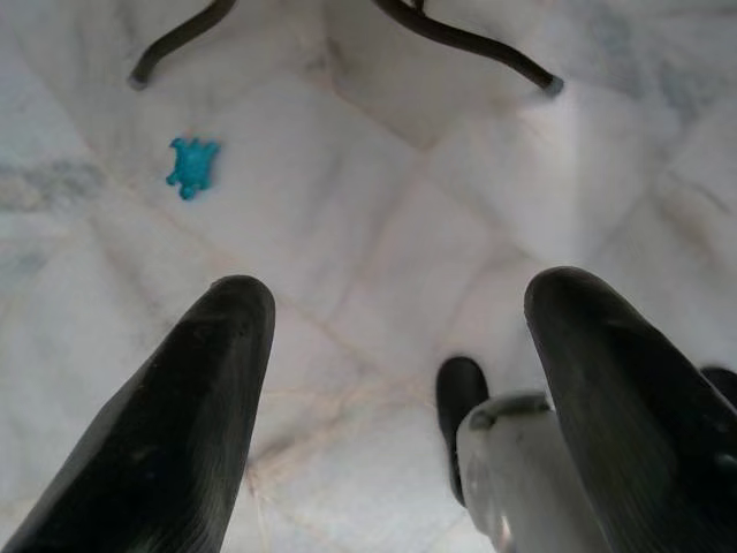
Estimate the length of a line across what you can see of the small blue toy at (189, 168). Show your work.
Real size ≈ 9.0 cm
Edges: (183, 199), (196, 139)
Apparent size = √((196 - 183)² + (199 - 139)²) = 61 px
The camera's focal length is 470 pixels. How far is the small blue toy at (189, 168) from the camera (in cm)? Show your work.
Depth = focal length × real size / apparent size = 470 × 9.0 / 61 = 69.3 cm
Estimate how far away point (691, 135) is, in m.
0.635
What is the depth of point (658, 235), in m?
0.625
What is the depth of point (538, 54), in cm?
66.0
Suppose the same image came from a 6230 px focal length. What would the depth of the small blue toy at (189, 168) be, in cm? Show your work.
Depth = focal length × real size / apparent size = 6230 × 9.0 / 61 = 919.2 cm
